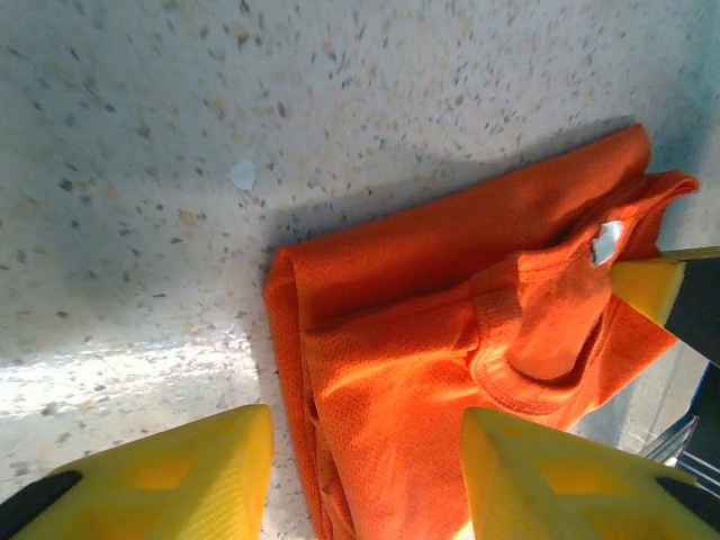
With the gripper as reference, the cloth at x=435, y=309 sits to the right.
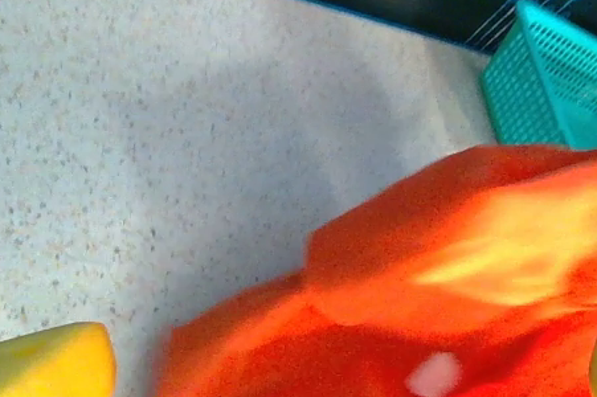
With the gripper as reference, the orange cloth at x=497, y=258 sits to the right.
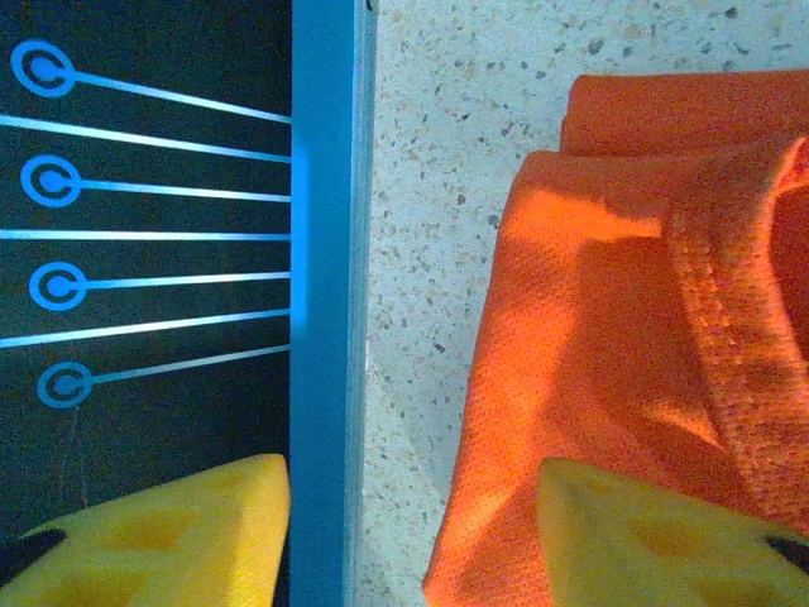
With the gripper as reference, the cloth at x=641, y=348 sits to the right.
